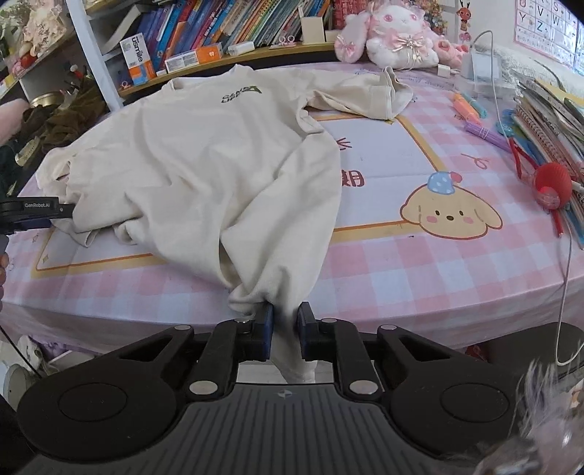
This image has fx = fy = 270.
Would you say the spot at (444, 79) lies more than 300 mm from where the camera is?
Yes.
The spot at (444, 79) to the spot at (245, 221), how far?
543 mm.
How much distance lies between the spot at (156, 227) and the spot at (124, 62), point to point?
741 mm.
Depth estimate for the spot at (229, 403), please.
52 mm.
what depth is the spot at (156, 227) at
186 mm.
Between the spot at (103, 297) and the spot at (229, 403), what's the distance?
212 mm.
